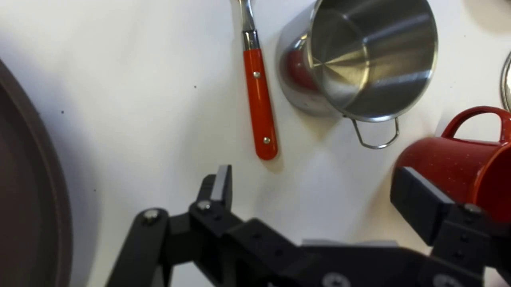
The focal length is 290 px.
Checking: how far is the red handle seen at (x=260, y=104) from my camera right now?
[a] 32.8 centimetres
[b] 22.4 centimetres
[b] 22.4 centimetres
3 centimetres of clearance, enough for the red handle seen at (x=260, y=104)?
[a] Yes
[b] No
[a] Yes
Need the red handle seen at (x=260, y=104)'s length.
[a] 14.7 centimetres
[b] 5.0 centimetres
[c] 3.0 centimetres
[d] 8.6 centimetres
[d] 8.6 centimetres
